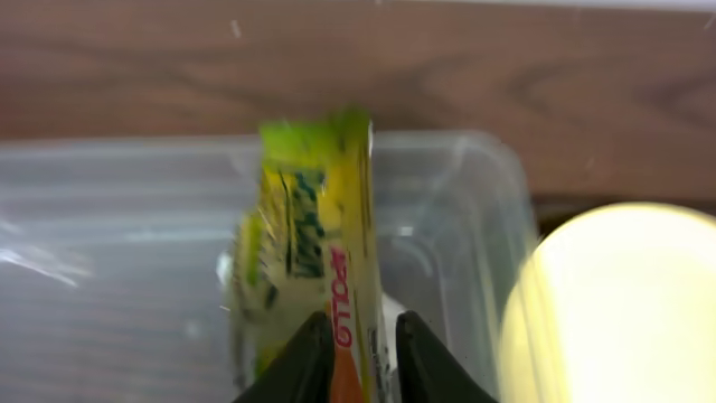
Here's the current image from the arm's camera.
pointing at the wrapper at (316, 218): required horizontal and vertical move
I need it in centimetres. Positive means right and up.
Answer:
[-1.3, 2.0]
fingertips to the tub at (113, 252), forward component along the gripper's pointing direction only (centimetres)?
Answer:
12.3
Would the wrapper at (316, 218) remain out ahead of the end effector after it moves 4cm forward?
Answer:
no
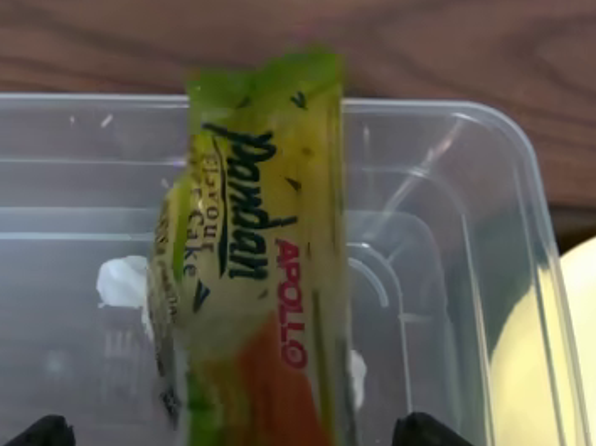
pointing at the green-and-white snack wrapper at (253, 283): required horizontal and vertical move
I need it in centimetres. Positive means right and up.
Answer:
[0.6, 1.0]
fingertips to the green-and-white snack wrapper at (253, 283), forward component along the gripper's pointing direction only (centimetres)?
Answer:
3.9
